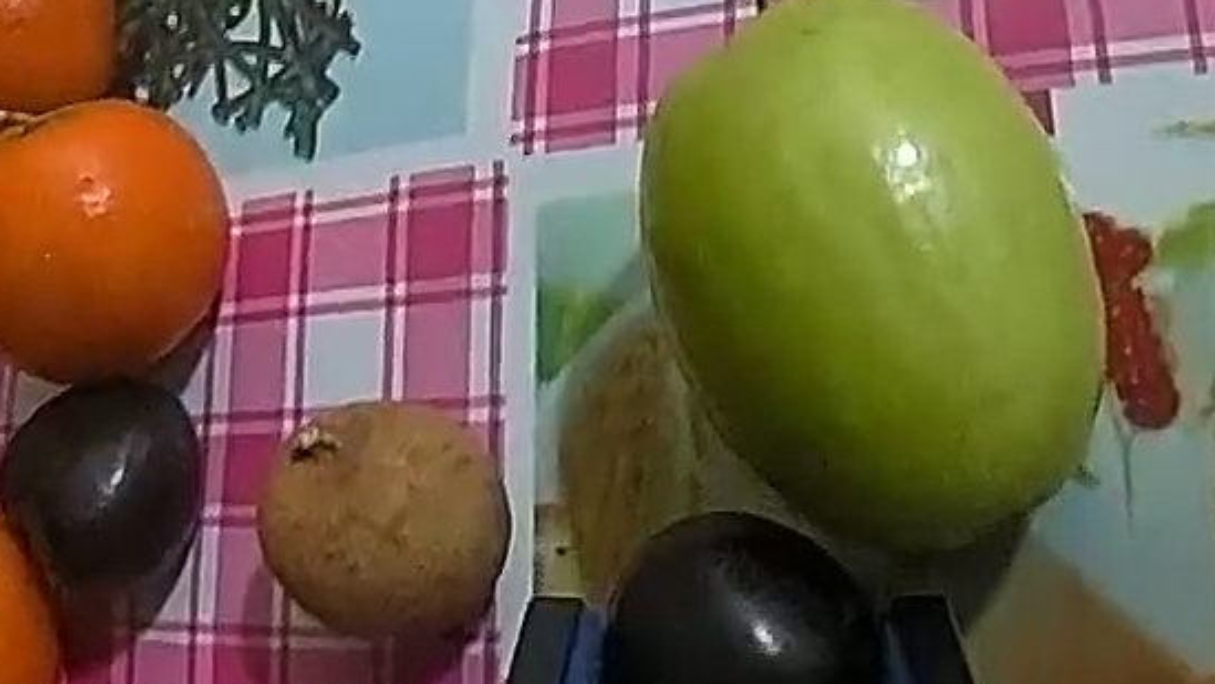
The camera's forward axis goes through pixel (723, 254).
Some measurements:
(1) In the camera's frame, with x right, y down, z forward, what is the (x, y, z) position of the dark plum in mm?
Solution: (-71, 22, 142)
